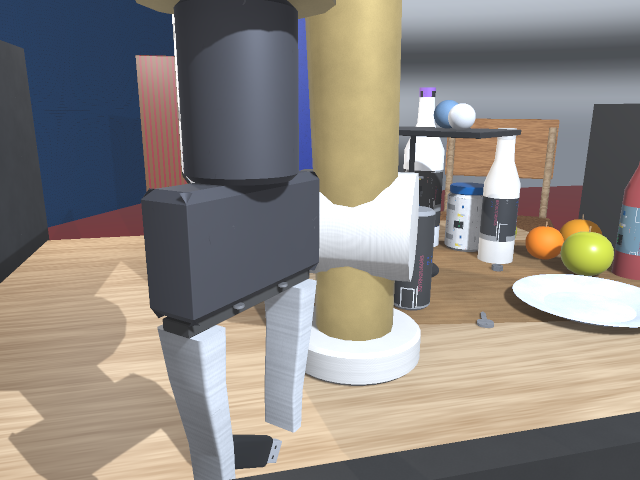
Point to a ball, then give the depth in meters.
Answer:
[461, 117], 0.668 meters

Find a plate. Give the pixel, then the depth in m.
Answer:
(582,298), 0.705 m

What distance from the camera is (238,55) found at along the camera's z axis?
193 millimetres

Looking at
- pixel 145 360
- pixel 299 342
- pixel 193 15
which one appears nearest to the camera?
pixel 193 15

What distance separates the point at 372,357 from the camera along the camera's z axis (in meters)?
0.48

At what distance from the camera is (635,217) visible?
2.558ft

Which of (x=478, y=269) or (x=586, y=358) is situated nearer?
(x=586, y=358)

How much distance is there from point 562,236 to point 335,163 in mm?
641

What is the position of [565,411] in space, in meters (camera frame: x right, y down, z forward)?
(0.219, 0.153, 0.446)

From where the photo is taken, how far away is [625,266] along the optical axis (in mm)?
802

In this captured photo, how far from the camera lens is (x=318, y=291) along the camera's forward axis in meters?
0.52

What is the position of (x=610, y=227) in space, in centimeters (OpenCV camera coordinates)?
(71.6, -3.1, 123.3)

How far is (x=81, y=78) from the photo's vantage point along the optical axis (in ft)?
13.16

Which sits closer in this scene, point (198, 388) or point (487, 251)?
point (198, 388)

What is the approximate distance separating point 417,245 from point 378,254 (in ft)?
0.63

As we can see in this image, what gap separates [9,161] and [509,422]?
0.84m

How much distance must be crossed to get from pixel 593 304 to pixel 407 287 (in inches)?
10.26

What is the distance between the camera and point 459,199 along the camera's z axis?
0.93 metres

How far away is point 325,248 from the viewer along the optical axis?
0.47m
